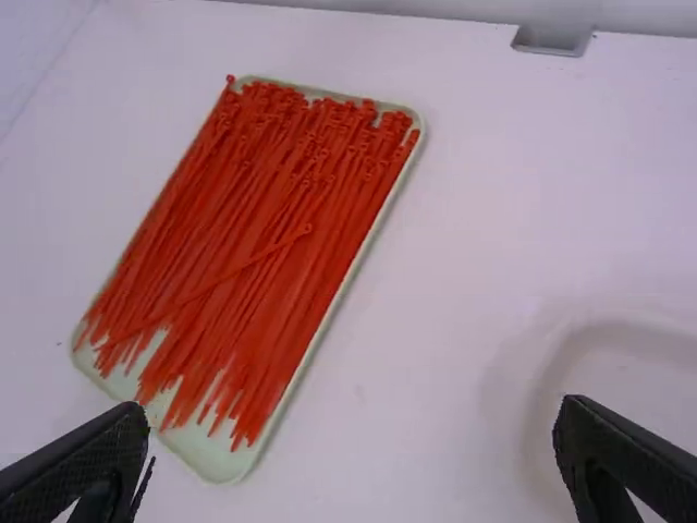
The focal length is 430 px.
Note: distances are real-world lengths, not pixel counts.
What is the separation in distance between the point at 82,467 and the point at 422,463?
274 millimetres

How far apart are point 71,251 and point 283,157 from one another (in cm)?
29.8

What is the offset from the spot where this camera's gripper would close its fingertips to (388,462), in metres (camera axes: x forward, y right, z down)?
(0.219, 0.028, 0.110)

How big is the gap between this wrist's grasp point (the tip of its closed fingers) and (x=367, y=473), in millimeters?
251

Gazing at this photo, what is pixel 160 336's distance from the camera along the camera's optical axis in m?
0.423

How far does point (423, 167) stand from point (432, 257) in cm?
9.0

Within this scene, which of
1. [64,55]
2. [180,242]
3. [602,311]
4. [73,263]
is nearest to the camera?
[602,311]

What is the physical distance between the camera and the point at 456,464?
0.978 ft

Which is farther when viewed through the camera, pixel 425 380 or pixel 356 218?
pixel 356 218

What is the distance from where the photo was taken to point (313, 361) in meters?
0.362

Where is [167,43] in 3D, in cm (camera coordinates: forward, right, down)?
(60.9, -26.3, -32.2)

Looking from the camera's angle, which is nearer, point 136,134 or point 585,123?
point 585,123

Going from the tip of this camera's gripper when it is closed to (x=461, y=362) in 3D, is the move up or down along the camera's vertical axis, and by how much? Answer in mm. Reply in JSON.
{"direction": "down", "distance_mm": 37}

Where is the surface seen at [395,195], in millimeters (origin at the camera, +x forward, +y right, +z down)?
(391, 42, -65)

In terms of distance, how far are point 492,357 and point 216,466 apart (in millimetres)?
243

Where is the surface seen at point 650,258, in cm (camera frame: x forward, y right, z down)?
(30.2, 21.5, -0.6)

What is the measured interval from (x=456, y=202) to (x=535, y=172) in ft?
0.222

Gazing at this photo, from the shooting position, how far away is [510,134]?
1.228ft

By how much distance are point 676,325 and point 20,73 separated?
901 millimetres

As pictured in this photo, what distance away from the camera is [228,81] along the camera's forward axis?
50.5cm

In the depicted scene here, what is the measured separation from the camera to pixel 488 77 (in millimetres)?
403

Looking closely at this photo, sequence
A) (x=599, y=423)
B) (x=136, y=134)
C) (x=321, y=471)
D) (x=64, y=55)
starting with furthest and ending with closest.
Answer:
(x=64, y=55) → (x=136, y=134) → (x=321, y=471) → (x=599, y=423)

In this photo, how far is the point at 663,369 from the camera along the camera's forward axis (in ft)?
0.900

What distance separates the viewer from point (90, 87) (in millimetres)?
636

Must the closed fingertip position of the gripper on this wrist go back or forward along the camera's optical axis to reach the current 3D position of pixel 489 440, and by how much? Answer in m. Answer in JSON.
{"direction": "forward", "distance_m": 0.201}

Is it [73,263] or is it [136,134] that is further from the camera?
[136,134]

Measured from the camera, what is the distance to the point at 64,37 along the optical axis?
27.59 inches
